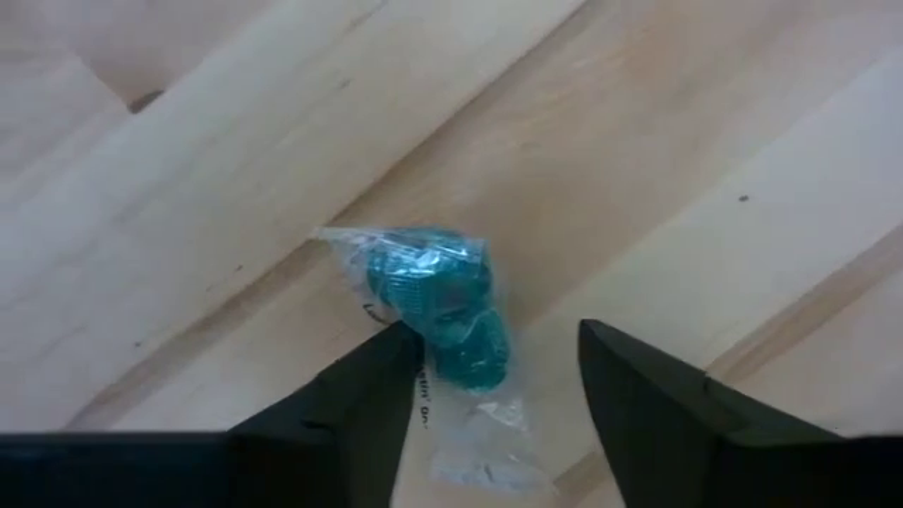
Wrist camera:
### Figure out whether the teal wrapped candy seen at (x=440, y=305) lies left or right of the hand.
Left.

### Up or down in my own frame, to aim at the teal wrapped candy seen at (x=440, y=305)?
Up.

